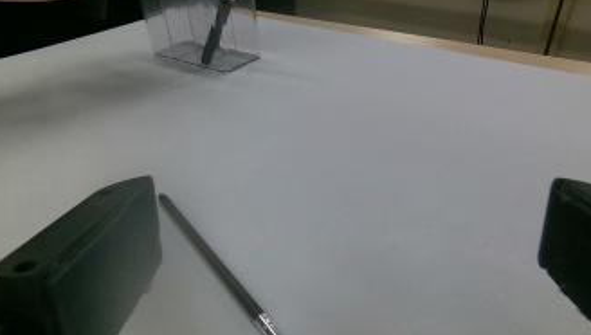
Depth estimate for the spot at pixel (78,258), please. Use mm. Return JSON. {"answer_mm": 61}
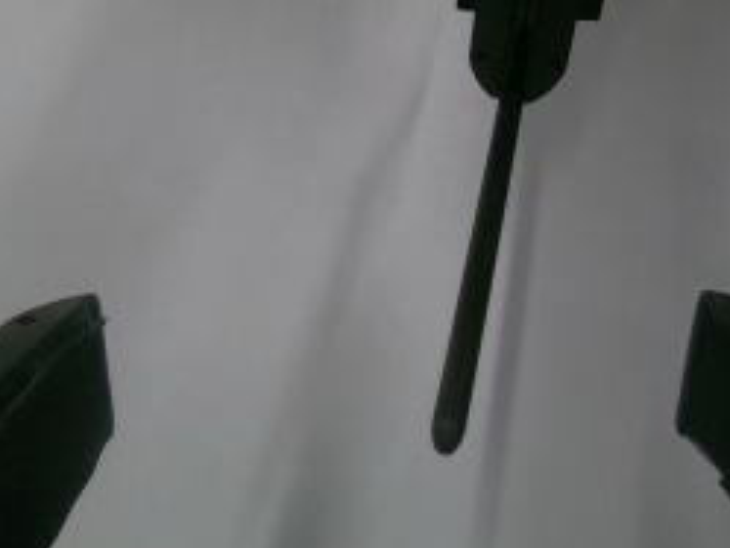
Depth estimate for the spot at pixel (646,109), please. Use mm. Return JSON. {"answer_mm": 221}
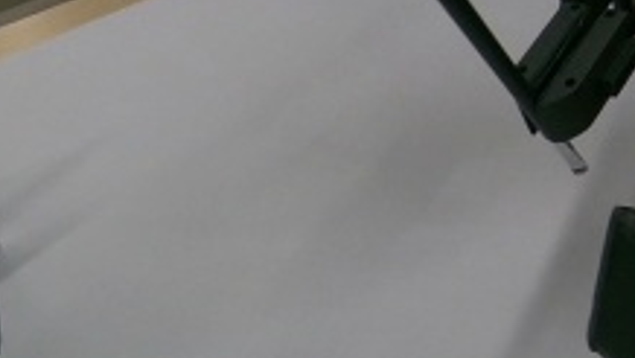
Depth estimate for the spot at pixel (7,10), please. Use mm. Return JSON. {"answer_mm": 1612}
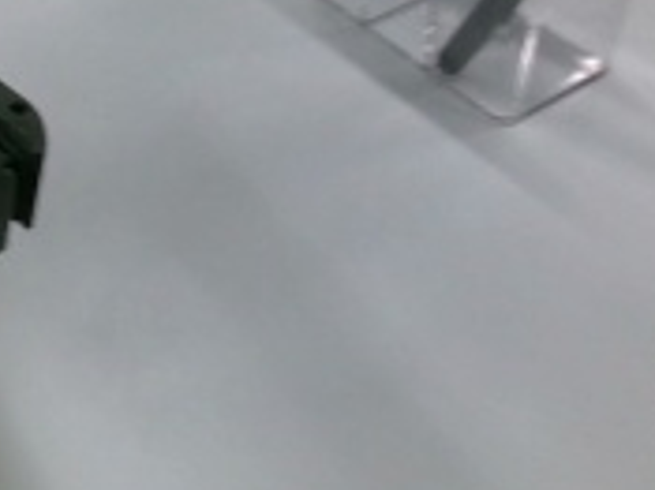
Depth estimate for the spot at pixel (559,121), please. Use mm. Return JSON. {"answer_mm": 312}
